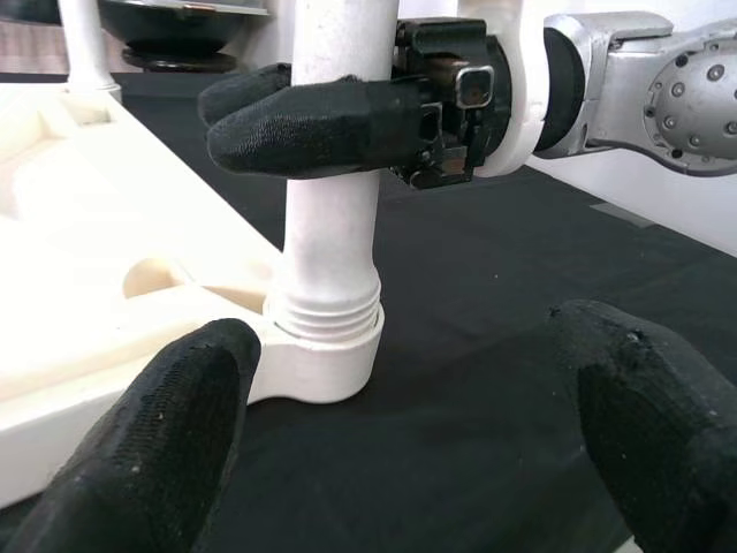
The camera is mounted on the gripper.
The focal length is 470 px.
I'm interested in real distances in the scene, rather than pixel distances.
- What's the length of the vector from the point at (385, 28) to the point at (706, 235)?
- 459 millimetres
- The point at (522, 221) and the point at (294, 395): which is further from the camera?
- The point at (522, 221)
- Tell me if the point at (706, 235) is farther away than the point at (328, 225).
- Yep
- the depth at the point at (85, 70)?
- 477 millimetres
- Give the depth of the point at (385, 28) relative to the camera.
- 146 millimetres
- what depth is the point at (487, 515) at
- 182 millimetres
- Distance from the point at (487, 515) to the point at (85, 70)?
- 545 millimetres
